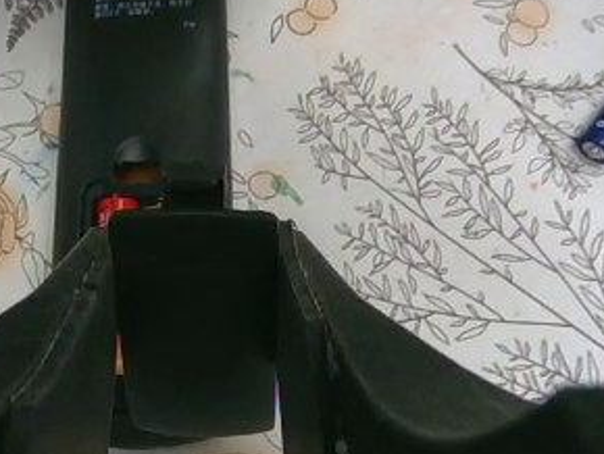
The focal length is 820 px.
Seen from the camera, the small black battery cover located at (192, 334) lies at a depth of 14.3 cm.
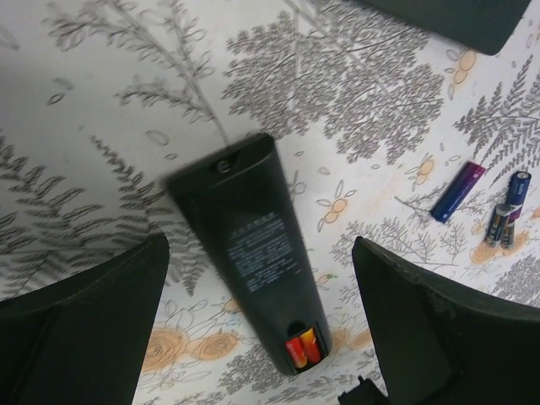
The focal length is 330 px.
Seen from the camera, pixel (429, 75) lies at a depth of 15.8 cm.
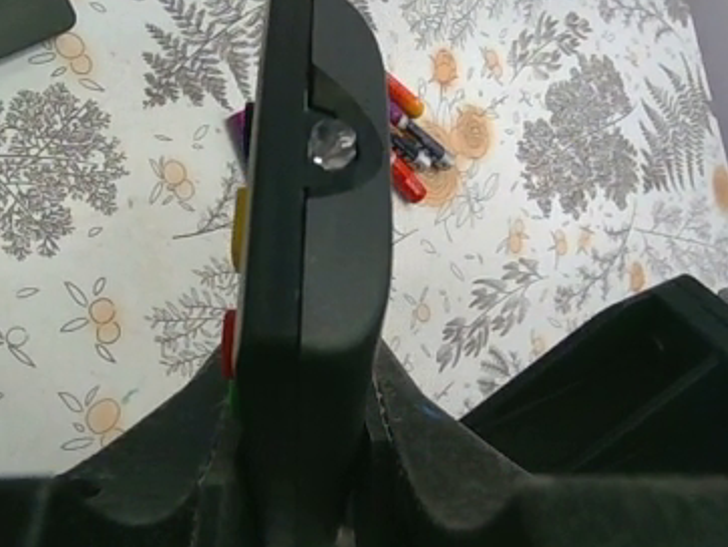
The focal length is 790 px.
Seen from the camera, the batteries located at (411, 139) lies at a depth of 38.5 cm.
